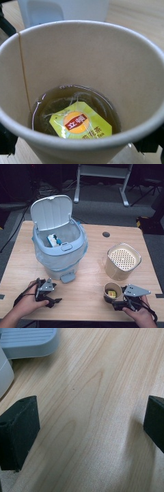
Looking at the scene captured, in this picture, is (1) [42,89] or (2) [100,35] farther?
(1) [42,89]

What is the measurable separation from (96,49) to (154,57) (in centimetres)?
3.9

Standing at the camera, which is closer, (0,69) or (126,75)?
(0,69)

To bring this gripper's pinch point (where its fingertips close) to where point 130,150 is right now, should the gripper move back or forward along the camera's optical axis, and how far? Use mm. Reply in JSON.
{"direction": "forward", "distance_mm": 34}

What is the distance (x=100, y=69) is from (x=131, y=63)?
1.15 inches

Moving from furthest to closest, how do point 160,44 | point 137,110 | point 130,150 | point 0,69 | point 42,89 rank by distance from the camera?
1. point 160,44
2. point 130,150
3. point 42,89
4. point 137,110
5. point 0,69

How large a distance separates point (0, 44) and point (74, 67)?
0.708 ft

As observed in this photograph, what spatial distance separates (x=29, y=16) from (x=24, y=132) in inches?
10.84

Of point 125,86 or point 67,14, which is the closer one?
point 125,86

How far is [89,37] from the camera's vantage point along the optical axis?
10.3 centimetres

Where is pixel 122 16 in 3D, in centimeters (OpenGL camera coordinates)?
(9.5, 15.8, -37.5)

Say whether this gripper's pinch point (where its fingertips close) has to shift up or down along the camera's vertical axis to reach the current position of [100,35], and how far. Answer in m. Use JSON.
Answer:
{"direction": "up", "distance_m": 0.036}

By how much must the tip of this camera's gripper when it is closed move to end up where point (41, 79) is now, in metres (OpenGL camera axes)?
(-0.022, 0.008, -0.006)

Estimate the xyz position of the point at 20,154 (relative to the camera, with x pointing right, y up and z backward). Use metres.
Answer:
(-0.058, -0.069, -0.132)

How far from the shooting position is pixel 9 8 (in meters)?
0.41

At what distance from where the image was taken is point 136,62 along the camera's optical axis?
0.298 feet

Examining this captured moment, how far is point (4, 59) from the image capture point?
73mm

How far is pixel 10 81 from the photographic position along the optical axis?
0.08 metres

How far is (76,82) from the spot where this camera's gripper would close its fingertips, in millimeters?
27

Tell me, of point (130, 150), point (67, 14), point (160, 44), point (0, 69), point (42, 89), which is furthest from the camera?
point (160, 44)

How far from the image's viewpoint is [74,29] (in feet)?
0.32

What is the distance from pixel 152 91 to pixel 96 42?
0.155ft

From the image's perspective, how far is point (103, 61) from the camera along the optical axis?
0.11 metres

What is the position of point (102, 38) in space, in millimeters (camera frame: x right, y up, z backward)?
(13, 28, -100)

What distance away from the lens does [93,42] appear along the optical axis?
0.344ft

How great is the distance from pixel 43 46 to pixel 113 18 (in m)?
0.31

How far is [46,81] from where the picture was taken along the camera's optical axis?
123mm
